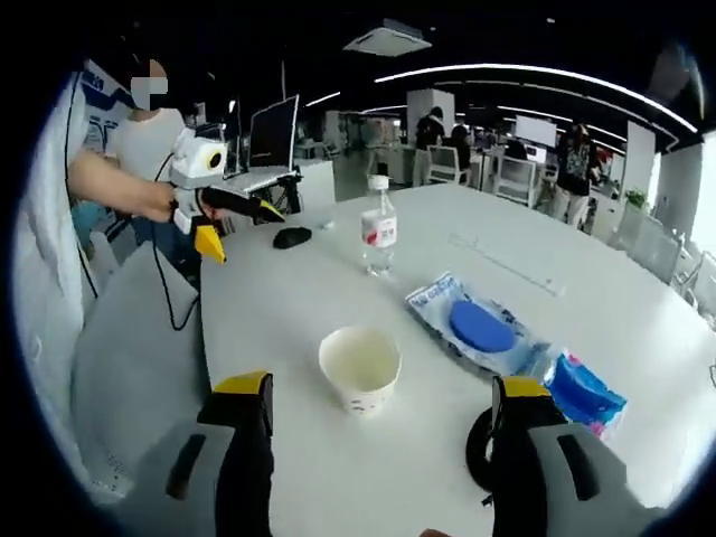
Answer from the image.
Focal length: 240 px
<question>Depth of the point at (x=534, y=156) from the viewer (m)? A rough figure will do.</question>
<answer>approximately 2.44 m</answer>
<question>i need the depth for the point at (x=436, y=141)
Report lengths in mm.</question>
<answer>approximately 2874 mm</answer>
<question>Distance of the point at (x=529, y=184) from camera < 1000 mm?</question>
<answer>no</answer>
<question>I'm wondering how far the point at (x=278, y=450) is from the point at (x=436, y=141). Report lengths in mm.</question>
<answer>approximately 3520 mm</answer>
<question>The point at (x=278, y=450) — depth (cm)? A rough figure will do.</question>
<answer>approximately 17 cm</answer>
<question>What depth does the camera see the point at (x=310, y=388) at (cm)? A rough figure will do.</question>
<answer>approximately 24 cm</answer>
